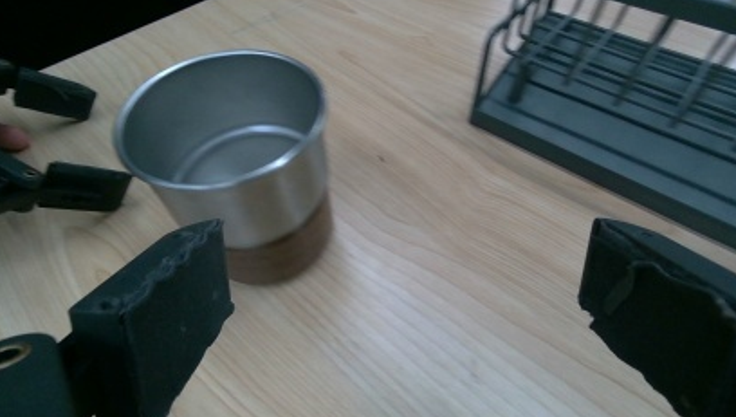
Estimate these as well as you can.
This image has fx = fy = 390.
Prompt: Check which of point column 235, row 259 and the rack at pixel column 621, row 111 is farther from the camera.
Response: The rack at pixel column 621, row 111

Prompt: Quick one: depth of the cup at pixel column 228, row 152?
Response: 7.6 in

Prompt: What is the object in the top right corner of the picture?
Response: It is a wire rack with a flat base.

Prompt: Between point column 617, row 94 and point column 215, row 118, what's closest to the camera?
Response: Point column 215, row 118

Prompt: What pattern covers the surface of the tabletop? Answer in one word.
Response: Woodgrain

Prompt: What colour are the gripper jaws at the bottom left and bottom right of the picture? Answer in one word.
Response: Black

